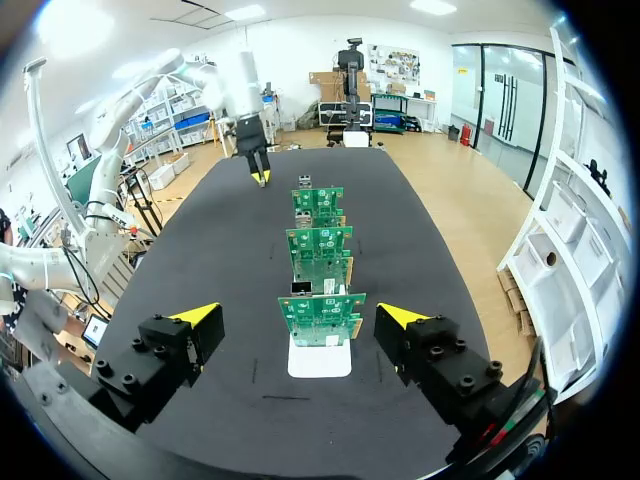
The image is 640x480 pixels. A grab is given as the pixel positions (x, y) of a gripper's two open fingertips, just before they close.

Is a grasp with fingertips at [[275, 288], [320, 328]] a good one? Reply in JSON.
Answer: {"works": false, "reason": "slips"}

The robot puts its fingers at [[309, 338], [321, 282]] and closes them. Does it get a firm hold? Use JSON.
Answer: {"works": true}

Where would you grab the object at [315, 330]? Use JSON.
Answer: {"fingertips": [[273, 315], [371, 303]]}

